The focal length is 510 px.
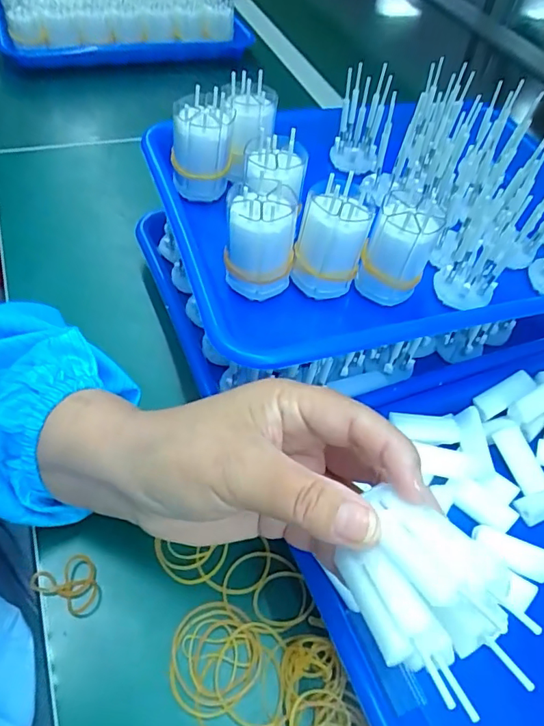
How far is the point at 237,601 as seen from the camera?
285 millimetres

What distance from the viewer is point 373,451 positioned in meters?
0.205

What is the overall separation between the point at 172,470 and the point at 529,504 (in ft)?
0.806

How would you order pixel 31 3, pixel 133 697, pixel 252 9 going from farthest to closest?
1. pixel 252 9
2. pixel 31 3
3. pixel 133 697

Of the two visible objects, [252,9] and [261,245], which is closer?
[261,245]

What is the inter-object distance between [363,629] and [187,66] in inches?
26.65

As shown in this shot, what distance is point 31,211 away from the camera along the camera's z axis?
753 millimetres

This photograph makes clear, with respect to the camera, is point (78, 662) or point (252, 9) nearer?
point (78, 662)

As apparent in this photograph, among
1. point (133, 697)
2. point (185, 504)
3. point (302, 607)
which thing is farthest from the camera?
point (302, 607)

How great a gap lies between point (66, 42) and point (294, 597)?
0.695m

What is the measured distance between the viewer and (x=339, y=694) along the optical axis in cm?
25.7

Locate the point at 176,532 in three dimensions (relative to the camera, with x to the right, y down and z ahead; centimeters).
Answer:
(-4.5, 7.9, 23.8)

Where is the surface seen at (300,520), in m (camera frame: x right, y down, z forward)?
(0.011, 0.059, 0.192)

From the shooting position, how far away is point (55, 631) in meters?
0.267

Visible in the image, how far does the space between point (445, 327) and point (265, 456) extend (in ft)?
0.484

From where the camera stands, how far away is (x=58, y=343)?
0.925ft

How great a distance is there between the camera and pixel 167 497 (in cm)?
21.0

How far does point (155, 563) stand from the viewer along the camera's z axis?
29.2 centimetres

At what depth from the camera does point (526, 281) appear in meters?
0.369

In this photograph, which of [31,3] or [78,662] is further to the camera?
[31,3]

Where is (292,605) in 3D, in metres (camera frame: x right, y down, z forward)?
(0.012, 0.138, 0.288)

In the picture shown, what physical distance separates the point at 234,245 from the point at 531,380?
0.240m

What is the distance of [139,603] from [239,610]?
0.055 m
